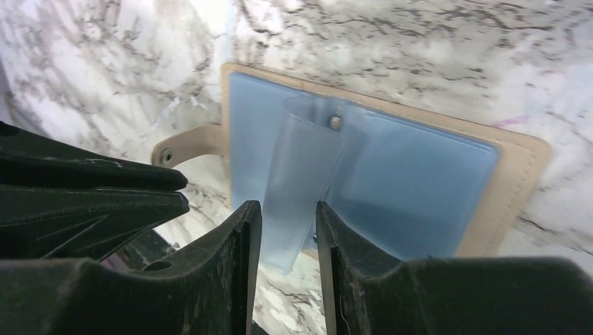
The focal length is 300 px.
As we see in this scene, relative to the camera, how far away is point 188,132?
0.634 ft

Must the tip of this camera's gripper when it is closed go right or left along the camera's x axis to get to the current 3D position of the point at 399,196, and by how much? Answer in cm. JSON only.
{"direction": "right", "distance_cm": 5.0}

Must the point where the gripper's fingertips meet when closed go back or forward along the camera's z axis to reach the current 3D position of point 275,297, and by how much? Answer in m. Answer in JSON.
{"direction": "forward", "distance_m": 0.085}

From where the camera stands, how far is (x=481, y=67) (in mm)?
106

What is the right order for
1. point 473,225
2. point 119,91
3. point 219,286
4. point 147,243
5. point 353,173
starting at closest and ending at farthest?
point 219,286 < point 473,225 < point 353,173 < point 119,91 < point 147,243

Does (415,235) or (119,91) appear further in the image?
(119,91)

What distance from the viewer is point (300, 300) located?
8.53 inches

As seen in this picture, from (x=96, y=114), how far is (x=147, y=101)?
0.118 m

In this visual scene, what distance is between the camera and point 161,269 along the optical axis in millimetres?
68

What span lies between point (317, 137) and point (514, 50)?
0.077 meters

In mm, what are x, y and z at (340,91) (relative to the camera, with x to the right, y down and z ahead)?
(20, -36, 140)

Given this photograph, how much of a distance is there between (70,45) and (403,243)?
358 millimetres

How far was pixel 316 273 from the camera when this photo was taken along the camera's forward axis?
196 mm

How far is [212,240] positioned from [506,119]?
0.356 feet

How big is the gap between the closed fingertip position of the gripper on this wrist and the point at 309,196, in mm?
12

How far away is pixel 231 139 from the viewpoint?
0.641 feet

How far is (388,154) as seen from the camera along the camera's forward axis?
0.133 meters

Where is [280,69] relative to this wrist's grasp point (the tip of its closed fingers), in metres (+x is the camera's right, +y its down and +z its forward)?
(-0.004, -0.071, 0.009)

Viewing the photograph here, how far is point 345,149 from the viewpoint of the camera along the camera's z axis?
0.141 m

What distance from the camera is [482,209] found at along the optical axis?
121 mm

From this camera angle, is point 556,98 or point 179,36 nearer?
point 556,98

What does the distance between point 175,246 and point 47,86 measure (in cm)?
28.0

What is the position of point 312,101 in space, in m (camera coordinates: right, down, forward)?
(0.007, -0.032, 0.145)

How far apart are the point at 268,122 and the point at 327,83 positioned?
0.140 ft

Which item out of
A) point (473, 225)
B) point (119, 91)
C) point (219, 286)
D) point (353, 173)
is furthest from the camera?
point (119, 91)

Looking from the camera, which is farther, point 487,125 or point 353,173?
point 353,173

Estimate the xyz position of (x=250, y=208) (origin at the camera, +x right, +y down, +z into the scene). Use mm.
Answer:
(-20, 17, 130)
